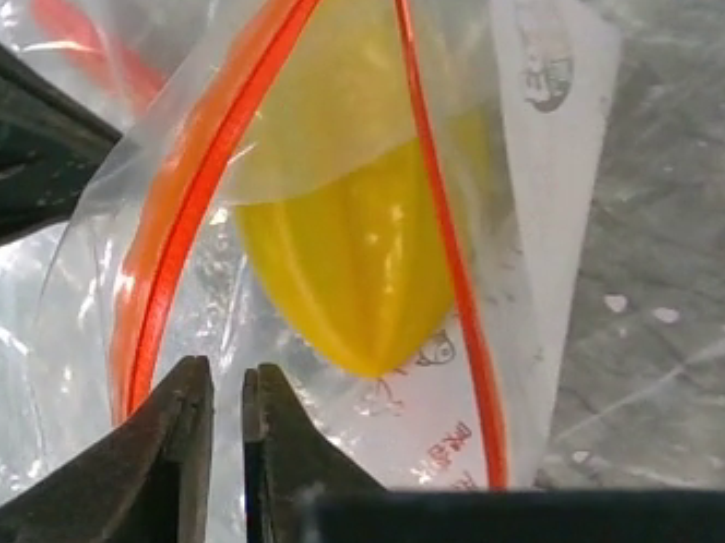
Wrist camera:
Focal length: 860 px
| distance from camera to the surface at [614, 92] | 8 in. |
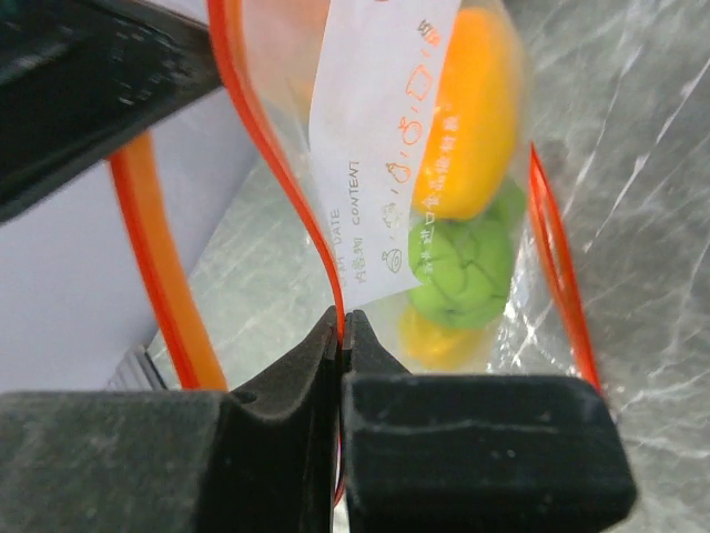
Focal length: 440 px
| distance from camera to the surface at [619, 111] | 16 in. |
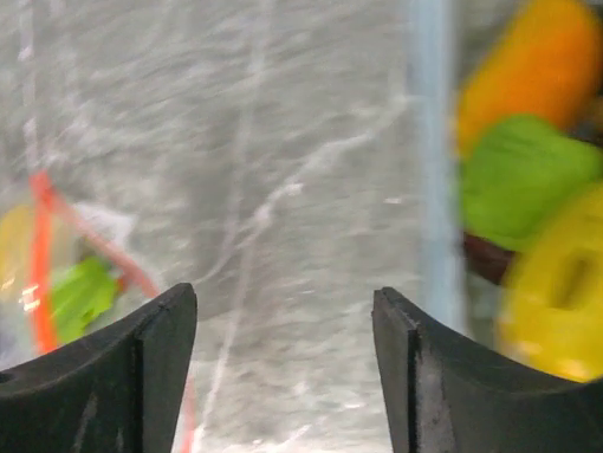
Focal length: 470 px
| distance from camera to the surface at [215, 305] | 15 in. |
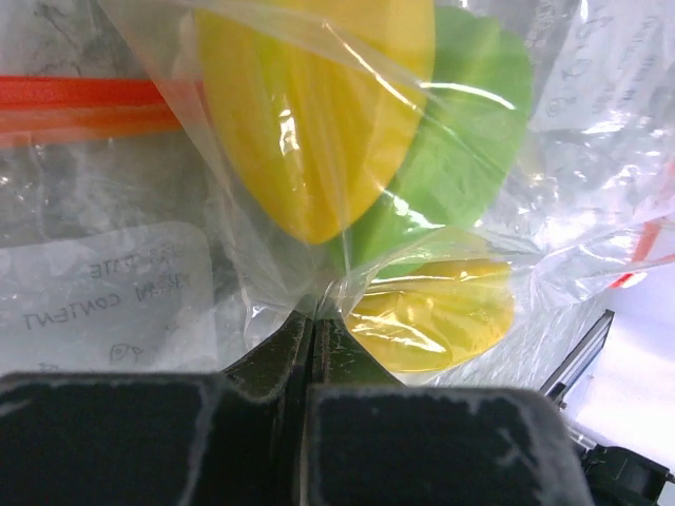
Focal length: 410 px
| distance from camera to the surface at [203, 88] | 5 in. |
